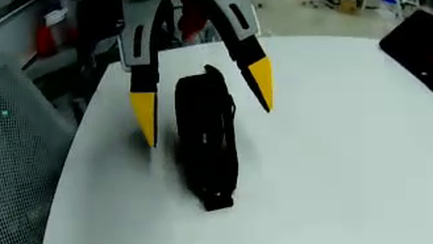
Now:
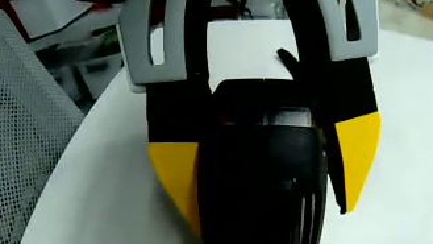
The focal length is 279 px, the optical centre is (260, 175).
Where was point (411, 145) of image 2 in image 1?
[305, 105]
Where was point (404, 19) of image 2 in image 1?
[324, 19]
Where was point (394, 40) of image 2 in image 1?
[300, 39]
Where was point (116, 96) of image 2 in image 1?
[98, 113]
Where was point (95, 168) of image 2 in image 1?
[99, 154]
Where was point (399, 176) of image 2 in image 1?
[296, 122]
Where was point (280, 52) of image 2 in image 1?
[207, 65]
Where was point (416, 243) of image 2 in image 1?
[312, 153]
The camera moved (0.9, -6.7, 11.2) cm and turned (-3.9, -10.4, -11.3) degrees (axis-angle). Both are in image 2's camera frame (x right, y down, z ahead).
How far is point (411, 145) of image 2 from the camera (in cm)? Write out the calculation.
Same point in image 1: (305, 105)
Lens distortion: too large to triangulate
Depth ≈ 20.8 cm
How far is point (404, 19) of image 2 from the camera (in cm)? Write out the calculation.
Same point in image 1: (324, 19)
Lens distortion: too large to triangulate
Depth ≈ 243.0 cm
